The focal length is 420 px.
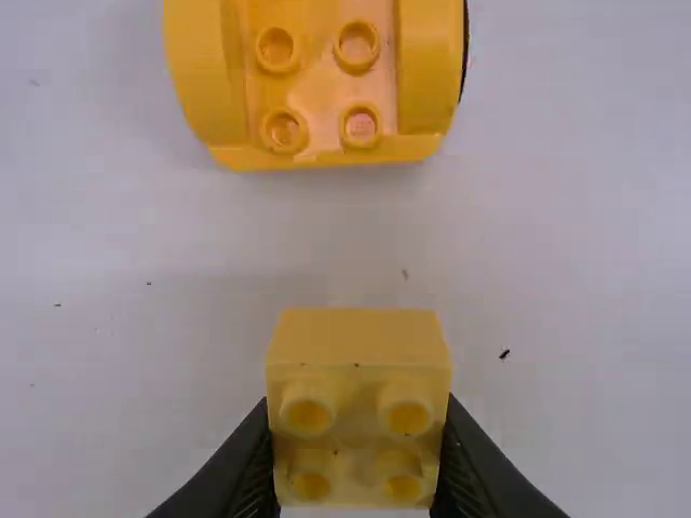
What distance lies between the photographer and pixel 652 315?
11.7 centimetres

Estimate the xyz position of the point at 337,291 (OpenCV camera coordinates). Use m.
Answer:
(-0.005, 0.008, 0.118)

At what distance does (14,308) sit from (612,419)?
17.8 centimetres

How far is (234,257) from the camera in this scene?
117 millimetres

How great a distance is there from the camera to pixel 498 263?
0.378 ft

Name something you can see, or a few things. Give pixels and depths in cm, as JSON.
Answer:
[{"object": "yellow block", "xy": [357, 339], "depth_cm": 8.2}]

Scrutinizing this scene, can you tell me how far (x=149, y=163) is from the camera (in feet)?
0.370

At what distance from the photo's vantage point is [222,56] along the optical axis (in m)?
0.079

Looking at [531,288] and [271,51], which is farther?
[531,288]

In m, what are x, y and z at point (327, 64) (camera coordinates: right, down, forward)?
(-0.006, -0.041, 0.086)

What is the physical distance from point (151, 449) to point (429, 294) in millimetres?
97

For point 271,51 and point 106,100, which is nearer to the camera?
point 271,51

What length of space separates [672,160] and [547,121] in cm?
3.4

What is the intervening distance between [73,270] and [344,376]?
0.092 m

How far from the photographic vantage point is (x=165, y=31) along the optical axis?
0.254 ft

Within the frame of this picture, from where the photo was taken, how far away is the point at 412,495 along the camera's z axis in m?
0.080

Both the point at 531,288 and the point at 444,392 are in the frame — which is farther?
the point at 531,288

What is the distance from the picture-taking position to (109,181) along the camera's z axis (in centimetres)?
11.4
